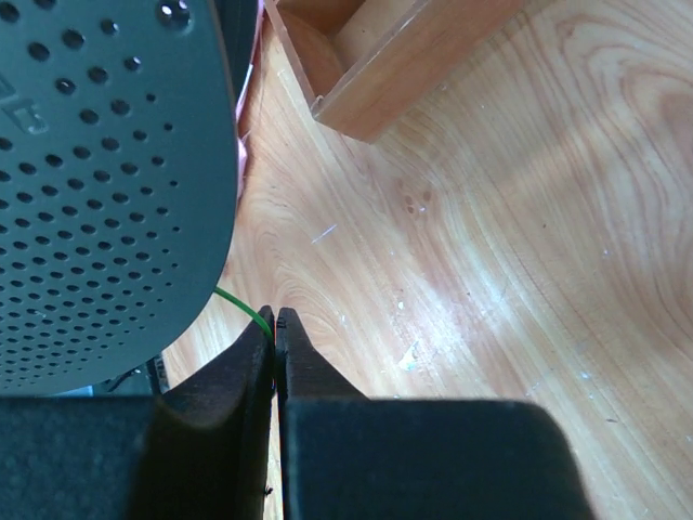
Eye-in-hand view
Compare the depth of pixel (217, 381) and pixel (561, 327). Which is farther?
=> Pixel (561, 327).
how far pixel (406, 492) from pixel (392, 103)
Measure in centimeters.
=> Roughly 23.9 cm.
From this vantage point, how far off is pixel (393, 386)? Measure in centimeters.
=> Roughly 24.9 cm.
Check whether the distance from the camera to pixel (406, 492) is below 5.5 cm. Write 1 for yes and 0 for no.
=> 1
